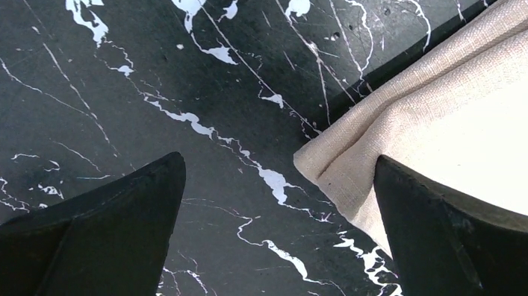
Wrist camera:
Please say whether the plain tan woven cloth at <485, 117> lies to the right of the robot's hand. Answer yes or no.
yes
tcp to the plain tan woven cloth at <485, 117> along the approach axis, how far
0.9 inches
